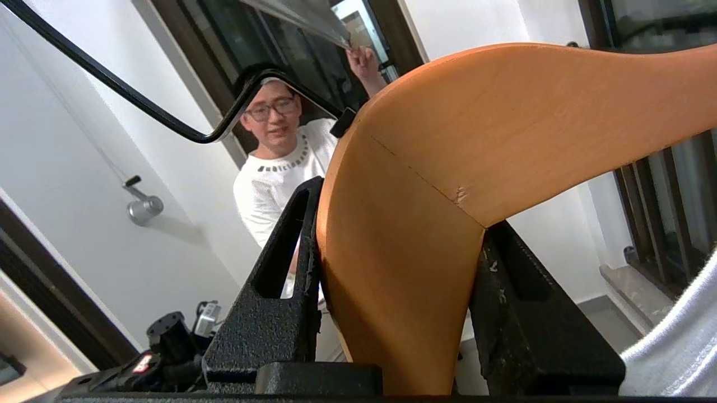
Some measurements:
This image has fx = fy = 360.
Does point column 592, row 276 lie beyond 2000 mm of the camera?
No.

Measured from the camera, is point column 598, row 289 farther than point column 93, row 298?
Yes.

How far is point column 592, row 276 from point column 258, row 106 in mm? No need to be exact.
1453 mm.

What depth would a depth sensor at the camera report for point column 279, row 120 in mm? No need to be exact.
1141 mm.

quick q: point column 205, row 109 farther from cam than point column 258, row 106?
Yes.

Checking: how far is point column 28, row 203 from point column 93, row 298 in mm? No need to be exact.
318 mm.

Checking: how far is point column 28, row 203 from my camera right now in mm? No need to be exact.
1000 mm.

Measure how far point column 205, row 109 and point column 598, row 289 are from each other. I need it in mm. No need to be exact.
1747 mm.

